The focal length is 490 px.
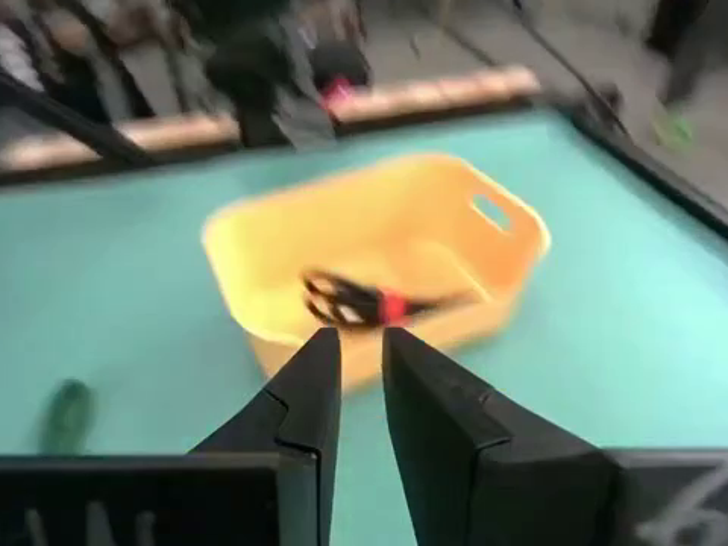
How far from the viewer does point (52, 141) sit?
0.602 metres

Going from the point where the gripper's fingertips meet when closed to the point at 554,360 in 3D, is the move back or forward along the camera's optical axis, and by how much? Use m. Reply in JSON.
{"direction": "forward", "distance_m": 0.212}

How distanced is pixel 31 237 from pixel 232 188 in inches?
8.02

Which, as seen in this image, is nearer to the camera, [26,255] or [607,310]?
[607,310]

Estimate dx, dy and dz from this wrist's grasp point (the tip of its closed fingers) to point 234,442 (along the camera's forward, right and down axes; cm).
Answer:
(-5.1, -1.8, 0.3)

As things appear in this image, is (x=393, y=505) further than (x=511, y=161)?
No

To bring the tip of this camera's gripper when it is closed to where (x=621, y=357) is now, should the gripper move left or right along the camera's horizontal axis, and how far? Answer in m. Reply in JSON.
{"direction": "right", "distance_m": 0.160}

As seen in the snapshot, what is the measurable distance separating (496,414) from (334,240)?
33.2 centimetres

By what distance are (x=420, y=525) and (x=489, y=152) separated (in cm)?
49.0

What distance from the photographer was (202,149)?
552 mm

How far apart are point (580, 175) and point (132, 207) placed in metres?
0.443

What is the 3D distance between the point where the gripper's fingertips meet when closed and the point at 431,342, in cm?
20.9

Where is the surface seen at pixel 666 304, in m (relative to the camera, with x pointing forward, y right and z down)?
(0.352, 0.208, 0.021)

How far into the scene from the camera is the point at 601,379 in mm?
309

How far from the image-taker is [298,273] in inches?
15.29

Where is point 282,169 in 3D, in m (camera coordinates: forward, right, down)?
(0.525, -0.089, -0.113)

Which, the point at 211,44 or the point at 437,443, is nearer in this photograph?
the point at 437,443

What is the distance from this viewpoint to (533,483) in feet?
0.150

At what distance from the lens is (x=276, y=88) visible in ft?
1.736

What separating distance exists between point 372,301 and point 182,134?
15.55 inches

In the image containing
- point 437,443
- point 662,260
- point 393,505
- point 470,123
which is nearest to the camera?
point 437,443

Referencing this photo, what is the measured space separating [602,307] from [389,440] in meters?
0.182

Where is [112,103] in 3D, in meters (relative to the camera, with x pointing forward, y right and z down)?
(1.398, -0.752, -0.507)

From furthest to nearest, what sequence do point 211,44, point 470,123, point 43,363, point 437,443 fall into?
point 470,123, point 211,44, point 43,363, point 437,443

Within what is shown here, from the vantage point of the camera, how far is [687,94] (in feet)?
7.482

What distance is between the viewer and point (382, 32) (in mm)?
3166

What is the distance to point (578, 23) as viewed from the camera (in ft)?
10.187
